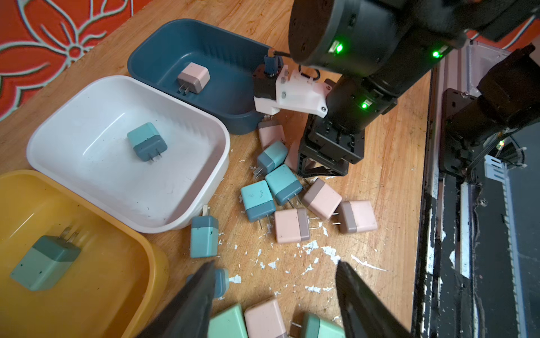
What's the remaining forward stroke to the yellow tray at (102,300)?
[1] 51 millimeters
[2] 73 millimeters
2

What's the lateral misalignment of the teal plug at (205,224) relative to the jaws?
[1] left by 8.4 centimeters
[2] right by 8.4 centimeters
1

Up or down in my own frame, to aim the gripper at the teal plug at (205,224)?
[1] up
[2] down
2

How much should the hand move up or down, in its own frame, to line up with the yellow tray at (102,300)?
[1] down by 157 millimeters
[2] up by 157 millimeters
1

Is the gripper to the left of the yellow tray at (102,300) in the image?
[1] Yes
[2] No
2

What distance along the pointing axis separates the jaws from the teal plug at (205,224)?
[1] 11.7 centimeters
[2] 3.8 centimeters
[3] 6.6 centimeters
1

